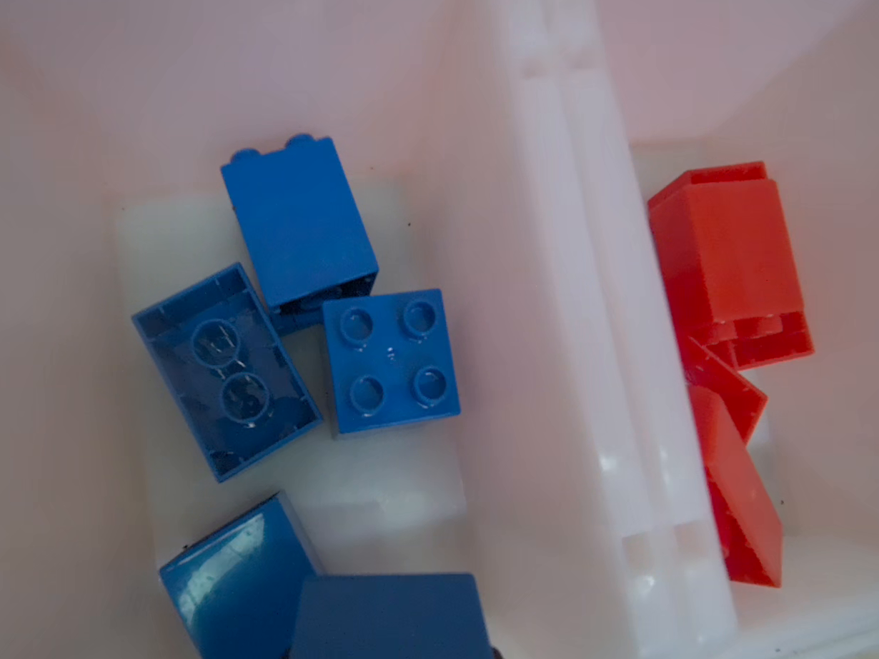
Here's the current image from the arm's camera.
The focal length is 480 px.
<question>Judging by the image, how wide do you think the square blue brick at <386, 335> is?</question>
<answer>roughly 3.1 cm</answer>
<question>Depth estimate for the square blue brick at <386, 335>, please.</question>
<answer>roughly 12.1 cm</answer>
